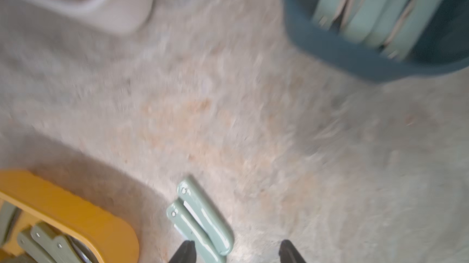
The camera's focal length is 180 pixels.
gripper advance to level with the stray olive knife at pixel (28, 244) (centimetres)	9.8
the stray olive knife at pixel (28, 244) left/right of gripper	left
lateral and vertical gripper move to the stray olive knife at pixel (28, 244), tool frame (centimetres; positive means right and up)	-28.3, -13.8
